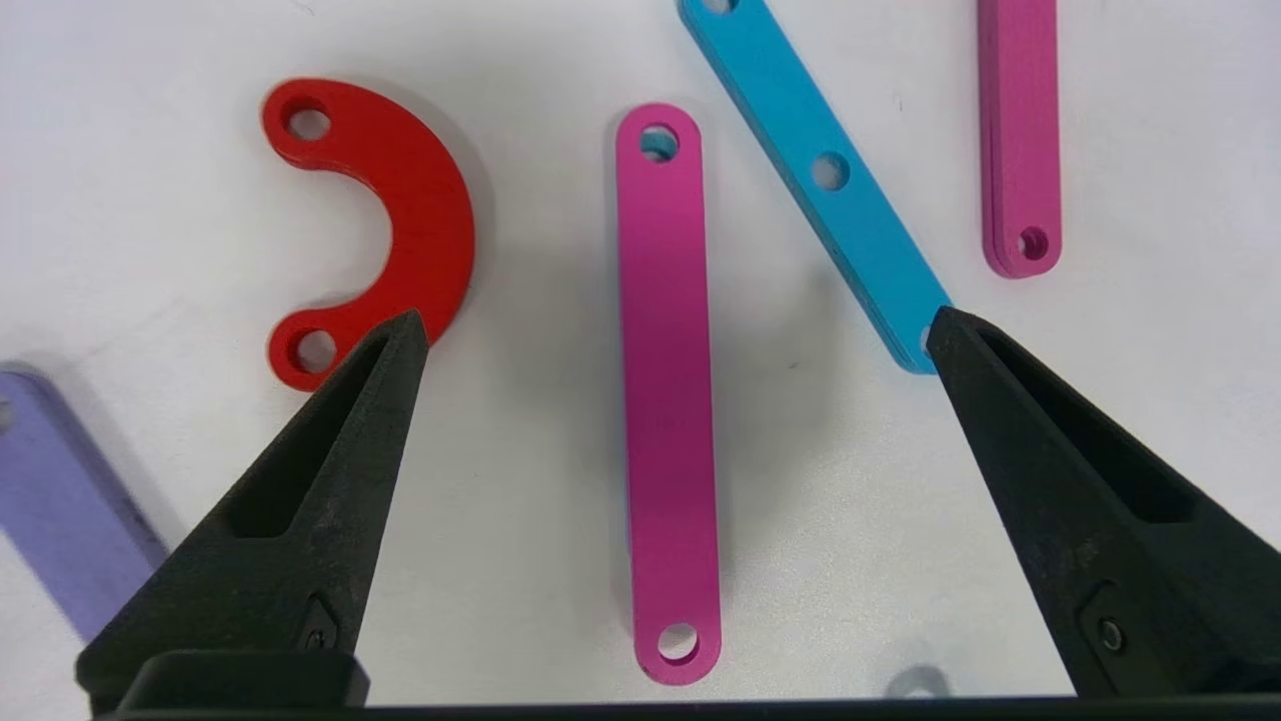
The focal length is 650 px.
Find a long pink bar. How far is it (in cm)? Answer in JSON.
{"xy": [661, 176], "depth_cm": 14.7}
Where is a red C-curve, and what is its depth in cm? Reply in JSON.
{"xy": [375, 146], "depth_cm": 14.2}
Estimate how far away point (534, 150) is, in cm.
15.4
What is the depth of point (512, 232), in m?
0.15
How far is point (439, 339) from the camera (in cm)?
14.9
